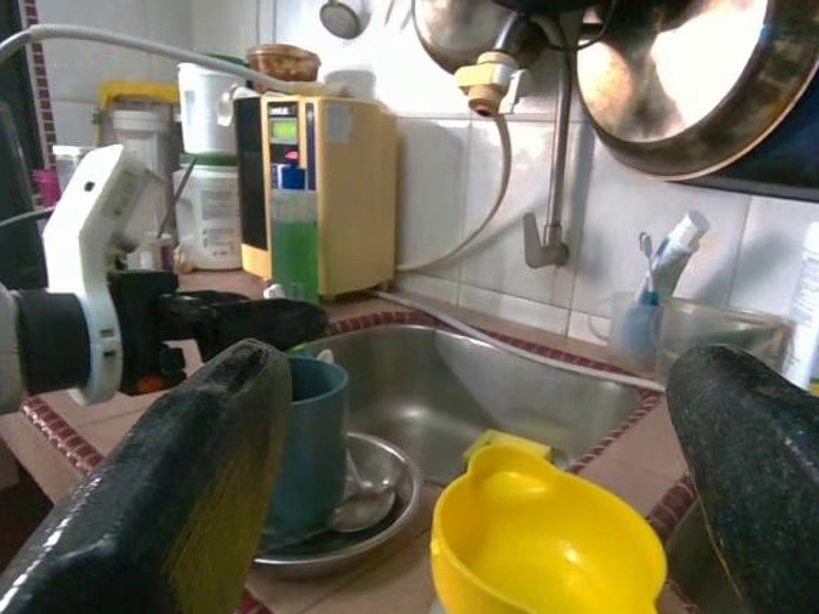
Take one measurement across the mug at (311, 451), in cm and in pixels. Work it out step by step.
Physical size: about 10.6 cm
Edge pixels: (299, 533), (326, 362)
Apparent size = sqrt((326 - 299)^2 + (533 - 362)^2) = 173 px
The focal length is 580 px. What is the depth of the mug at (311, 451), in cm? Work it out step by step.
Depth = focal length * physical size / apparent size = 580 * 10.6 / 173 = 35.5 cm
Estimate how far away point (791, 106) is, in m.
0.514
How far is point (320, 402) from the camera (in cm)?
32.3
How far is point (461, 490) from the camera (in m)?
0.300
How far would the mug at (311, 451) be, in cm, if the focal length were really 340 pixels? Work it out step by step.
Depth = focal length * physical size / apparent size = 340 * 10.6 / 173 = 20.8 cm
